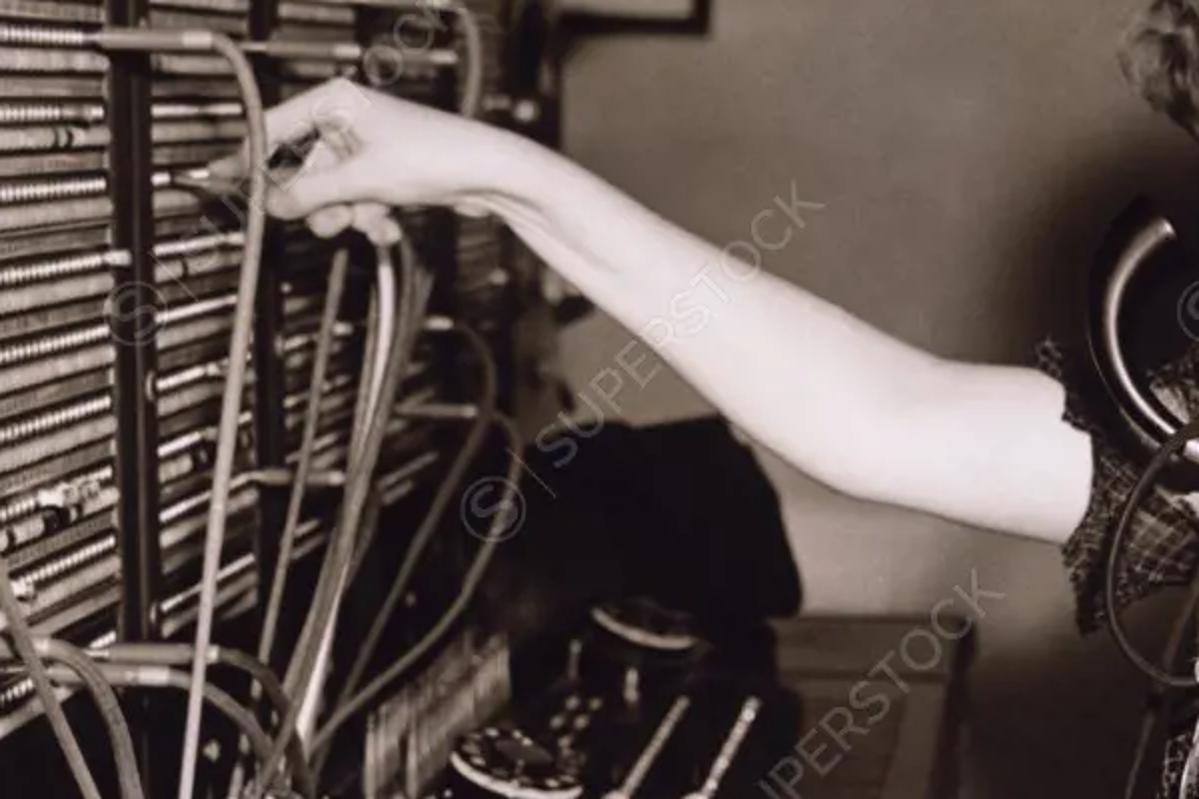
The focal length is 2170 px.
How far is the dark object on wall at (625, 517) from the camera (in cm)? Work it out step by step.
Opposite edges: (485, 586), (802, 586)
True span ~ 36.8 cm
Span in pixels = 802 - 485 = 317 px
Distance from the camera = focal length * true span / span in pixels = 2170 * 36.8 / 317 = 251.9 cm
